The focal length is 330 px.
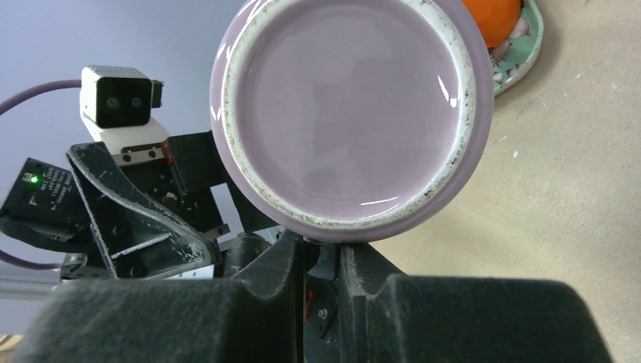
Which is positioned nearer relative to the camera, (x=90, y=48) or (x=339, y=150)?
(x=339, y=150)

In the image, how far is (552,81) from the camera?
280 mm

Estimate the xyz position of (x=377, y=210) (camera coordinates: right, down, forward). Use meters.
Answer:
(0.016, 0.007, 0.101)

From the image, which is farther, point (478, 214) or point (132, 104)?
point (478, 214)

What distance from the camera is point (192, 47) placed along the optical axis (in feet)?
1.97

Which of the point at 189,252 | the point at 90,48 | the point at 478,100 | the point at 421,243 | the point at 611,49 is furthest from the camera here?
the point at 90,48

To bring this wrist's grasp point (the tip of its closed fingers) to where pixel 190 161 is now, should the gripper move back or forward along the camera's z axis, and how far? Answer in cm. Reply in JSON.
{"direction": "forward", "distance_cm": 12.6}

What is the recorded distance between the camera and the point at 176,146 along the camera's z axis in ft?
0.88

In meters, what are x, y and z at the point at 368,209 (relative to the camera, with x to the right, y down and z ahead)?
(0.013, 0.007, 0.102)

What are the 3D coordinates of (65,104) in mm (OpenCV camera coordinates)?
(-446, -140, 553)

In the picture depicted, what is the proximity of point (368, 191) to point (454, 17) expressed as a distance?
0.181 feet

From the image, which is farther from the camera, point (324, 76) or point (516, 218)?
point (516, 218)

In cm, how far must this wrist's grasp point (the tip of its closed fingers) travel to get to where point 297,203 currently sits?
4.9

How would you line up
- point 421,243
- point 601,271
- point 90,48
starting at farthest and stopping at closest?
point 90,48 → point 421,243 → point 601,271

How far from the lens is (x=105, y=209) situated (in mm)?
207

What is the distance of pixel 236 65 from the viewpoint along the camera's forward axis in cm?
9.6

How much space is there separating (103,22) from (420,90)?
64.3 centimetres

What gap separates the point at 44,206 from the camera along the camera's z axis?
0.828ft

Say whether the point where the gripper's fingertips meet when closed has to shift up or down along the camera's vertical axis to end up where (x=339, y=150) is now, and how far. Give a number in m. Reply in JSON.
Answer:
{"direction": "up", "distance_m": 0.027}

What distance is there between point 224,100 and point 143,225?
142 mm

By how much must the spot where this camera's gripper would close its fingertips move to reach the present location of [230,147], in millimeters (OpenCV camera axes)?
(-28, -27, -50)

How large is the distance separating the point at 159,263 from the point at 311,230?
146mm

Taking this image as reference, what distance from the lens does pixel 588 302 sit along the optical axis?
0.733ft

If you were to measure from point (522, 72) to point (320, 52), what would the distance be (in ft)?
0.89

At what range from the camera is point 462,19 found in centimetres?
9.1

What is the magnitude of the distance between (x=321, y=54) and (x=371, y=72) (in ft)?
0.05

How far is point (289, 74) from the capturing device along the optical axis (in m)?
0.10
